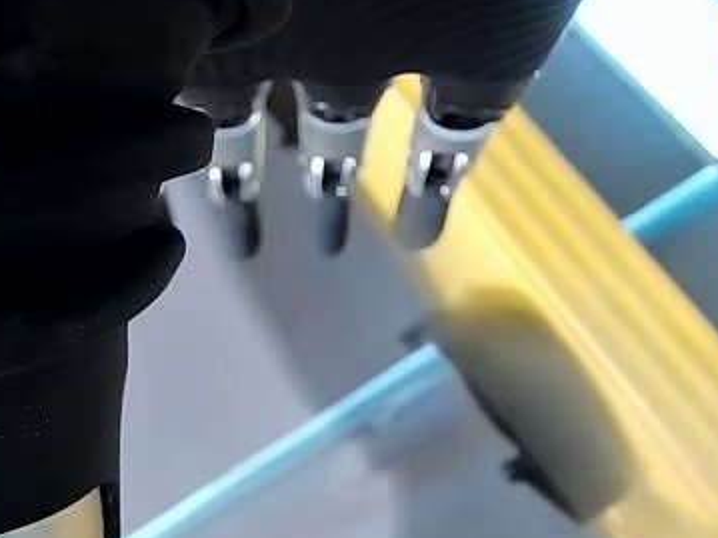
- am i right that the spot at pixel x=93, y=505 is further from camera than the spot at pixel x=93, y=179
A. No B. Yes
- B
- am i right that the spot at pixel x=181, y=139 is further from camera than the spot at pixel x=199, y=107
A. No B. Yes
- A
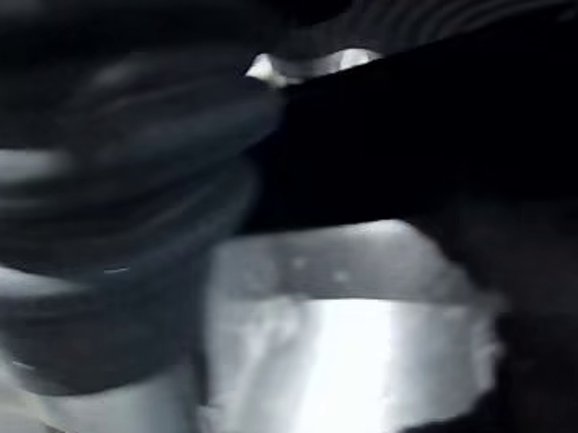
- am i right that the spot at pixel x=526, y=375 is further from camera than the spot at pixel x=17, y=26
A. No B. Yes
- B
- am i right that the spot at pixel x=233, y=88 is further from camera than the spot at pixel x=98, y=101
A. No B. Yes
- A
